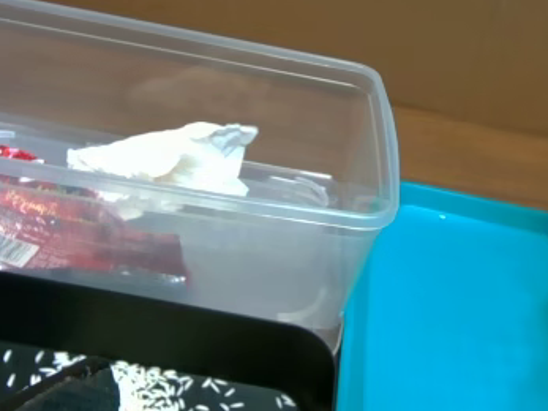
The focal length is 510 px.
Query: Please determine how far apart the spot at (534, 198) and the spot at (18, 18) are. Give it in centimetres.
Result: about 45.6 centimetres
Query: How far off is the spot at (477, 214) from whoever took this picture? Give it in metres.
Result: about 0.420 metres
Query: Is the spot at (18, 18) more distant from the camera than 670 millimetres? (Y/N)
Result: N
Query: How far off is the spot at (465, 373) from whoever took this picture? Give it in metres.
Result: about 0.293 metres
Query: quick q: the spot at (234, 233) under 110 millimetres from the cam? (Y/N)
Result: N
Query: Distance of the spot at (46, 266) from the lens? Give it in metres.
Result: about 0.281 metres
